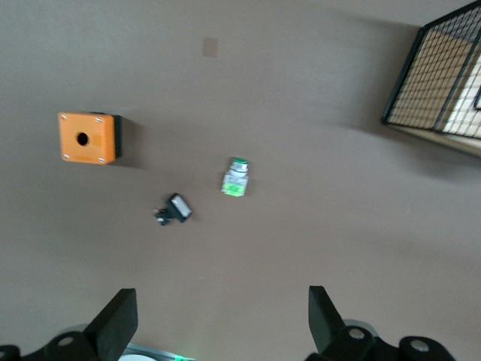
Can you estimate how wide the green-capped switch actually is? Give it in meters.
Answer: Looks like 0.039 metres.
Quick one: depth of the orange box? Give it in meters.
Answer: 0.460 metres from the camera.
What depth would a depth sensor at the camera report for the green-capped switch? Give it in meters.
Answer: The depth is 0.506 metres.
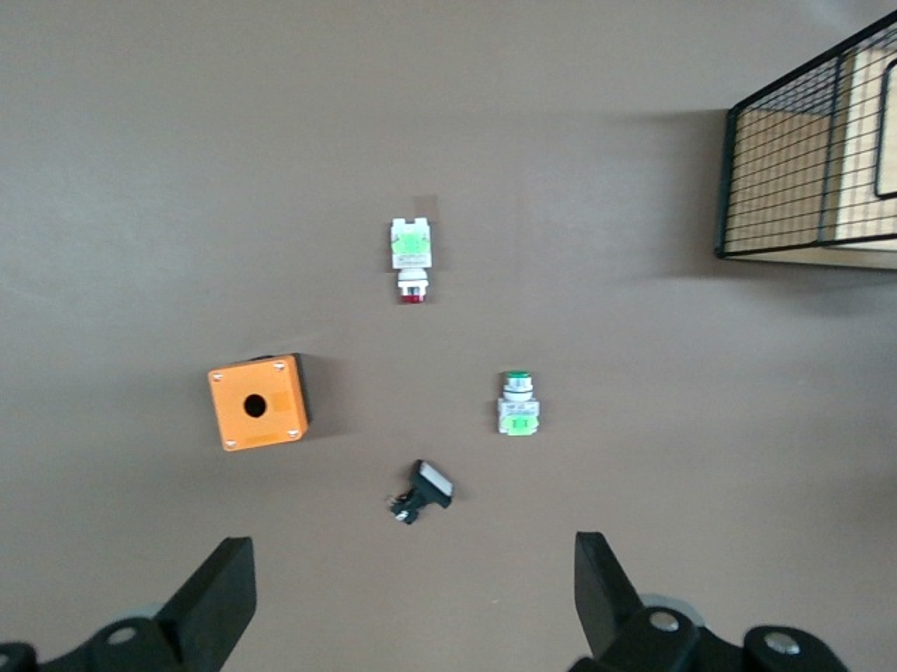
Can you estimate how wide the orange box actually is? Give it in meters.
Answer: Looks like 0.081 metres.
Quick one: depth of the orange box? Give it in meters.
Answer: 0.504 metres from the camera.
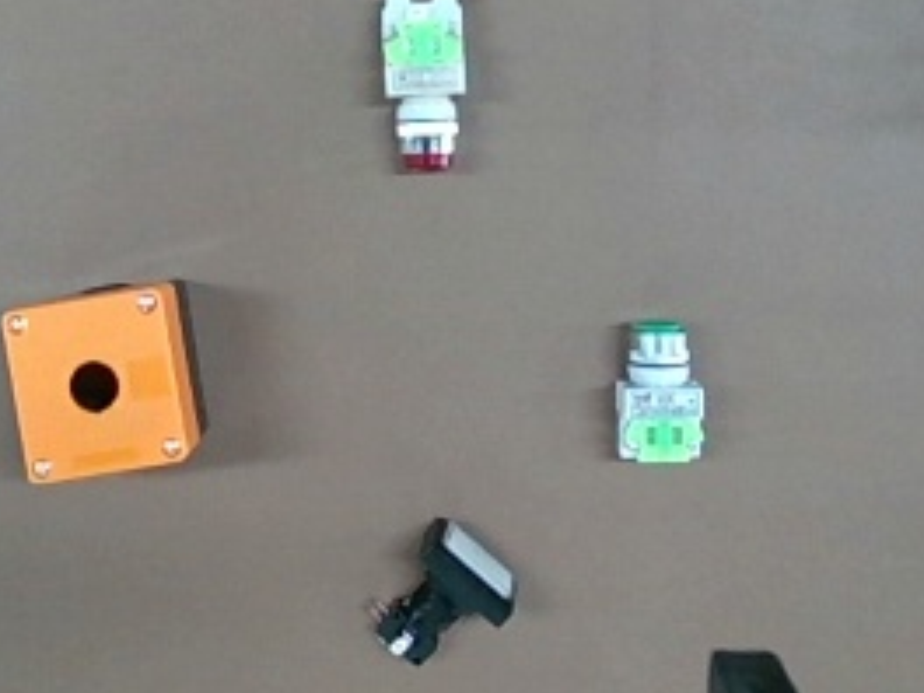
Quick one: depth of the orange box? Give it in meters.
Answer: 0.594 metres from the camera.
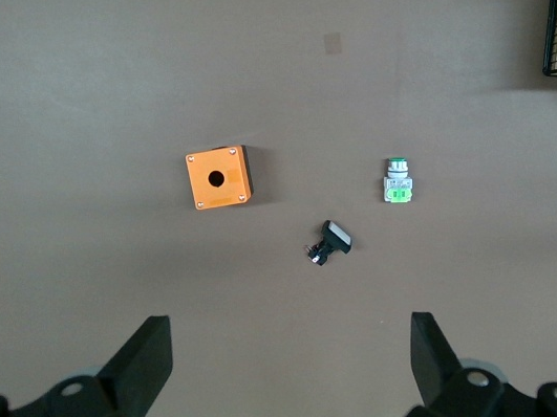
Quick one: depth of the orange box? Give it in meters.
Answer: 0.552 metres from the camera.
